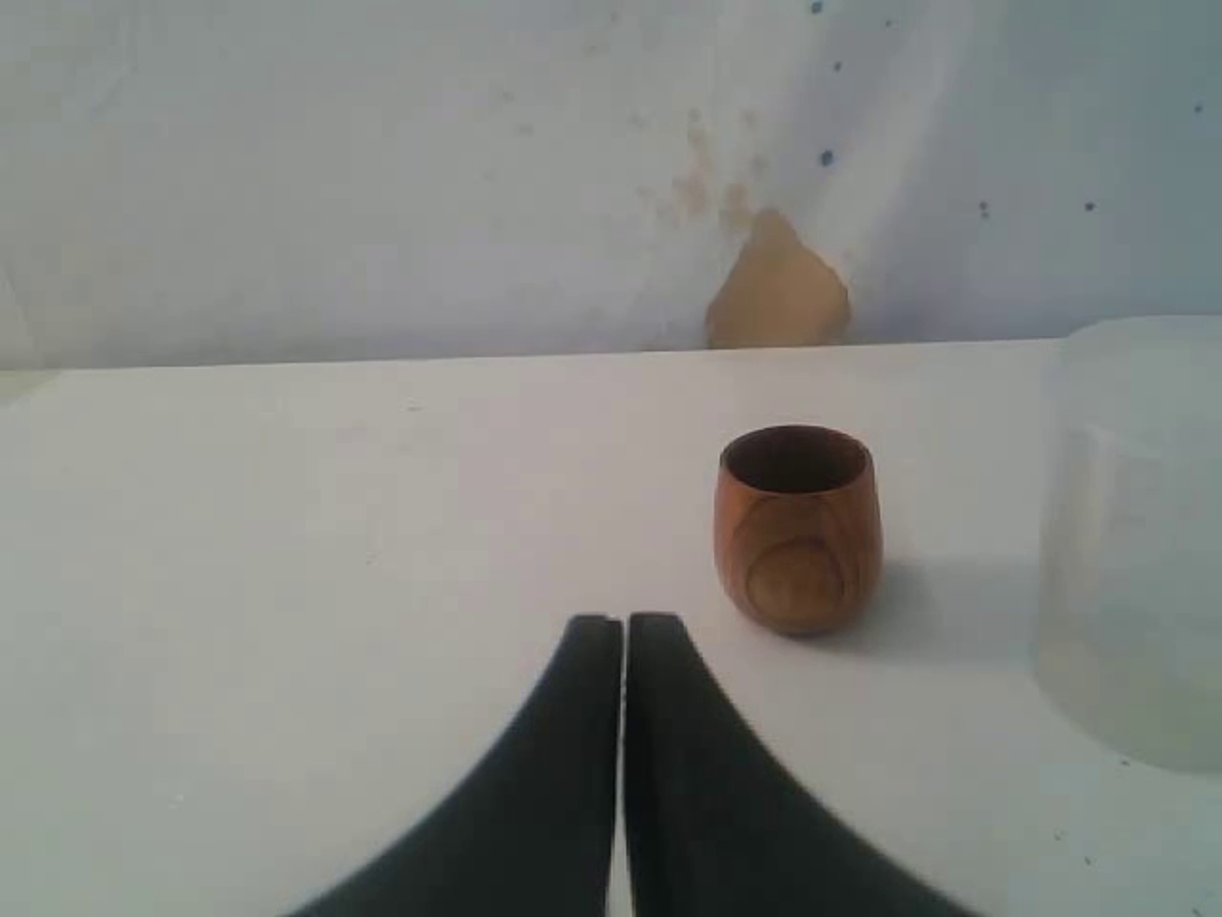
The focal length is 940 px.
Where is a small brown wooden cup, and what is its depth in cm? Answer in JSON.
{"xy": [795, 511], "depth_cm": 38.6}
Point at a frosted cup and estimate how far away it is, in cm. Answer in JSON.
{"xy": [1131, 568], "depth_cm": 44.3}
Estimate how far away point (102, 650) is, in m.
0.458
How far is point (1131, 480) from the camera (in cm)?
51.6
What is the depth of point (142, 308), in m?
0.837
